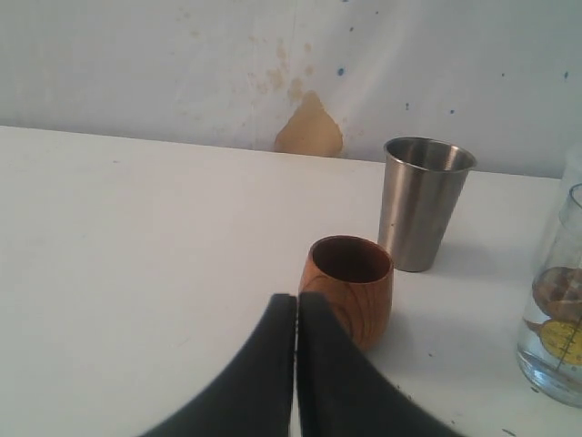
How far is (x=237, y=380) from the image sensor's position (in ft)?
0.25

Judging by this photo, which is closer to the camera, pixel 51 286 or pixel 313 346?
pixel 313 346

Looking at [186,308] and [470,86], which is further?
[470,86]

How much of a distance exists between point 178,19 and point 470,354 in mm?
579

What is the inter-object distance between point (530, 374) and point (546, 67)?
1.687ft

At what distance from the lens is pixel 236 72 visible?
2.300 ft

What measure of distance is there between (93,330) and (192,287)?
0.301ft

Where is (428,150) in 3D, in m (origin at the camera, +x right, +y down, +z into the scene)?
(0.144, -0.049, 0.463)

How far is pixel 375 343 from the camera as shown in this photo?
1.144 feet

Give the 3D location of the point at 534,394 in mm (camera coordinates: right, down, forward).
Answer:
(187, 150, 346)

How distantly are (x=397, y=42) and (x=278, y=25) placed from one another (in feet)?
0.59

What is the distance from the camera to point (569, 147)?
754 millimetres

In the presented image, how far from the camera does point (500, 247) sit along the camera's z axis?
1.768 ft

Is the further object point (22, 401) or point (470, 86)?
point (470, 86)

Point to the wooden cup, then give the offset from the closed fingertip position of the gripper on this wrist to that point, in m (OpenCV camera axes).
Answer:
(349,288), offset (0.041, 0.032, 0.198)

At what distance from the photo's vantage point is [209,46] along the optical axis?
26.85 inches

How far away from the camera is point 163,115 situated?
0.74 meters

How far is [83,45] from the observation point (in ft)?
2.25
